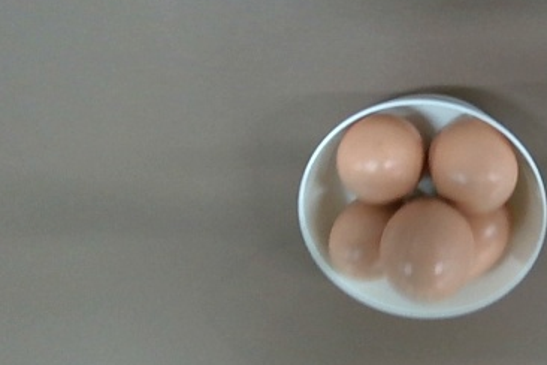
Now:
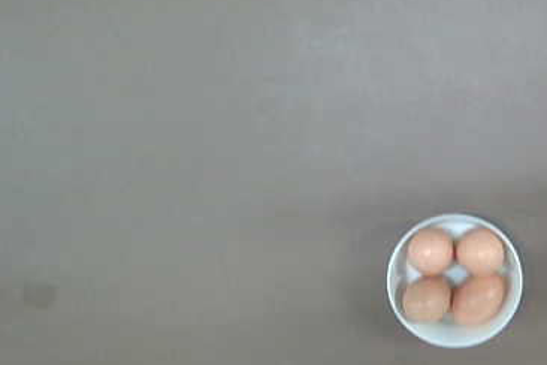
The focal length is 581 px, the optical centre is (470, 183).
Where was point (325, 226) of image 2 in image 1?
[194, 95]
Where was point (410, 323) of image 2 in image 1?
[347, 279]
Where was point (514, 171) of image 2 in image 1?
out of view
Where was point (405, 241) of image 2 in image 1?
[333, 140]
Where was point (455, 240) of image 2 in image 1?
[428, 135]
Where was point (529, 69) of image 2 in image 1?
out of view
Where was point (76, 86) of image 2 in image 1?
out of view
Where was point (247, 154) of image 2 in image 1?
out of view
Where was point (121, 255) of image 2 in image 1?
out of view
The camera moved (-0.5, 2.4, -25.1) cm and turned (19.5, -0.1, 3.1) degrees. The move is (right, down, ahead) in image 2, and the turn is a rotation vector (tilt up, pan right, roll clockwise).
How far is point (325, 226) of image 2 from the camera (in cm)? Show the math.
In image 1: (194, 95)
Lens distortion: small
With the camera's turn undone = (194, 95) rotated by (-19.5, 0.1, -3.1) degrees = (193, 310)
Shift in x = 193 - 325 = -132 px
Pixels from centre = 193 - 470 = -277 px
Depth = (focal length * move right - pixels from centre * move ahead) / shift = (581 * (-0.5) - (-277) * (-25.1)) / (-132) = (-290.5 - 6952.7) / (-132) = -7243.2 / (-132) = 54.9 cm
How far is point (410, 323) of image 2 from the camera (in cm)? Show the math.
In image 1: (347, 279)
Lens distortion: small
With the camera's turn undone = (347, 279) rotated by (-19.5, 0.1, -3.1) degrees = (344, 511)
Shift in y = 511 - 323 = 188 px
Pixels from centre = 511 - 183 = 328 px
Depth = (focal length * move down - pixels from centre * move ahead) / shift = (581 * 2.4 - 328 * (-25.1)) / 188 = (1394.4 - (-8232.8)) / 188 = 9627.2 / 188 = 51.2 cm
